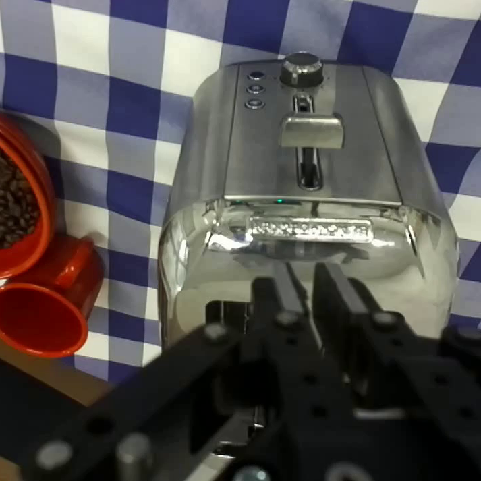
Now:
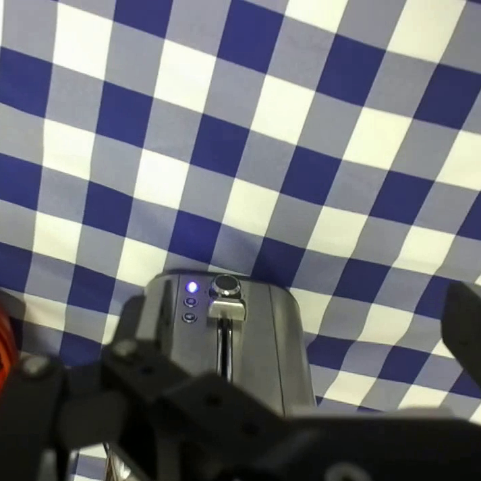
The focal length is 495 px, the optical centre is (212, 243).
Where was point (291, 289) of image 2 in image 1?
[393, 77]
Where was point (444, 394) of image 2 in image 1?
out of view
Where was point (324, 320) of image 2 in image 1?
[438, 121]
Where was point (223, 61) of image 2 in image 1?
out of view
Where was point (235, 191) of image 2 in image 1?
out of view
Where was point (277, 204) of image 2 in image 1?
out of view
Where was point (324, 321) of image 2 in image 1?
[438, 123]
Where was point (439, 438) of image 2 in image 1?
on the gripper
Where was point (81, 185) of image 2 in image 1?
out of view
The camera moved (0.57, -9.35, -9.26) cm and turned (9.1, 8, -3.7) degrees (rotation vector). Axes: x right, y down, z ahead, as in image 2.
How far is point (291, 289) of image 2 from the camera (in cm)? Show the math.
Match in image 1: (393, 77)
Lens distortion: small
Without the rotation = (393, 77) rotated by (-9.1, -8, 3.7) degrees = (320, 174)
Shift in y = 174 - 289 = -115 px
Pixels from centre = 174 - 243 = -69 px
Depth = (focal length * move down - pixels from centre * move ahead) / shift = (495 * (-9.35) - (-69) * (-9.26)) / (-115) = (-4628.25 - 638.94) / (-115) = -5267.19 / (-115) = 45.8 cm
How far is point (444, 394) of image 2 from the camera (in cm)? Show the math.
Match in image 1: out of view, so can't triangulate
Depth by eye ~ 51.8 cm
